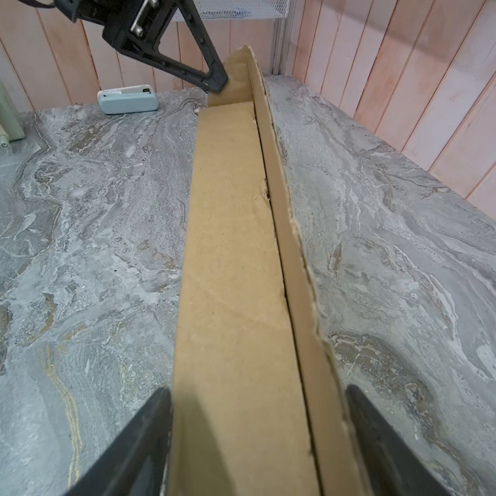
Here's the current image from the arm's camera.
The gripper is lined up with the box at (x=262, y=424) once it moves 4 millimetres to the right and 6 millimetres down.
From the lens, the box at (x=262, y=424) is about 94 millimetres away.
